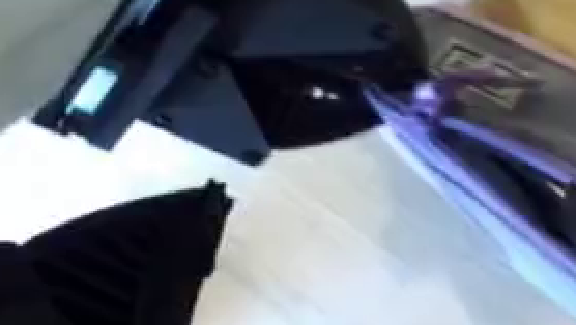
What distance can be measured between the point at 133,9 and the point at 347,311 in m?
0.230

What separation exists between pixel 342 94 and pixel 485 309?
14.1 cm

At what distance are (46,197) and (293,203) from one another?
185 mm

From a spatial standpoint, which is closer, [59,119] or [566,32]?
[59,119]

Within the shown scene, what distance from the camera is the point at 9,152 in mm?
526

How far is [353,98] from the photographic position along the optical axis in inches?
10.90

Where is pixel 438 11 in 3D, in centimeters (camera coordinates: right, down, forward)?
(6.8, -6.9, 33.7)

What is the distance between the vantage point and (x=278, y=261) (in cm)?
41.2

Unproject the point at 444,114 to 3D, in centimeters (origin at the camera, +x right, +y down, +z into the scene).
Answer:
(5.4, -1.7, 25.9)

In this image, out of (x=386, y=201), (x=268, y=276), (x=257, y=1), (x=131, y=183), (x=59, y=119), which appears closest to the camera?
(x=257, y=1)

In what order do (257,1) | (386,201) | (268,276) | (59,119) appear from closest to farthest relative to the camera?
1. (257,1)
2. (59,119)
3. (386,201)
4. (268,276)

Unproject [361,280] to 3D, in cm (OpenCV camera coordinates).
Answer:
(3.8, 6.0, 38.6)

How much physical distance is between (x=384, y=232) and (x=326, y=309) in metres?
0.053

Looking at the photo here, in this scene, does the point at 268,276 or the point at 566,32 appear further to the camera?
the point at 268,276

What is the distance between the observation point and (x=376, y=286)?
381mm

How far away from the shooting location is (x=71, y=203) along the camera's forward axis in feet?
1.624

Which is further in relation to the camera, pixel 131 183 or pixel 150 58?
pixel 131 183

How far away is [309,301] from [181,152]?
0.117 meters

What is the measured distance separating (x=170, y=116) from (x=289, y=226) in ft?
0.517

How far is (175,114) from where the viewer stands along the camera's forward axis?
0.863 ft

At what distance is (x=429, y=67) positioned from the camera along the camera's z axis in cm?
27.8

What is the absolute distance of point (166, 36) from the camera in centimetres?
21.6

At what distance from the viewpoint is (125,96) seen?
9.26 inches
